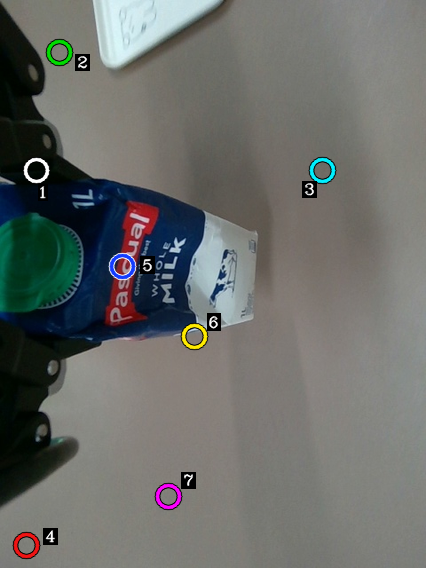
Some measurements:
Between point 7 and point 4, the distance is 35 centimetres.
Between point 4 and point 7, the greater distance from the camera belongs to point 4.
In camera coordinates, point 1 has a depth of 12 centimetres.
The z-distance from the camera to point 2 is 58 centimetres.
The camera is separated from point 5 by 14 centimetres.
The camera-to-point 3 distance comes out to 36 centimetres.
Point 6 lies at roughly 44 centimetres from the camera.
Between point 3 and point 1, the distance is 31 centimetres.
